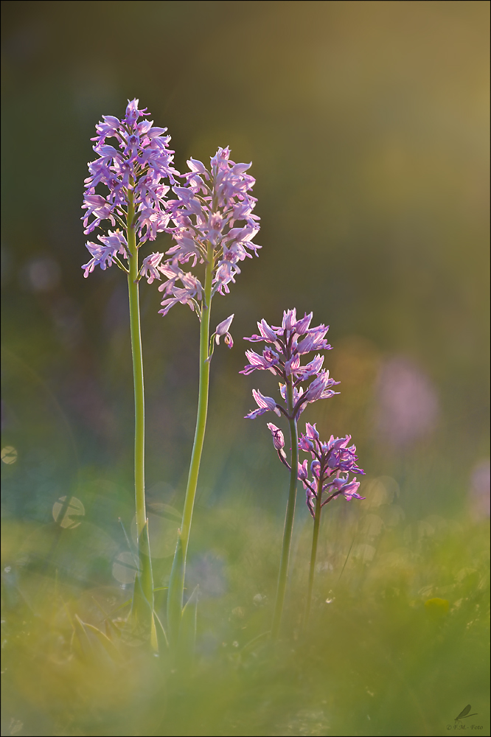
Prompt: Determine the length of the tall orchid stem near (138, 425). No need to be exact. Write numbers in words.
Response: twenty-one centimetres

Prompt: need distance the green stem near (194, 464) to the tall orchid stem near (138, 425)
No need to be exact. Write numbers in words.
Response: three centimetres

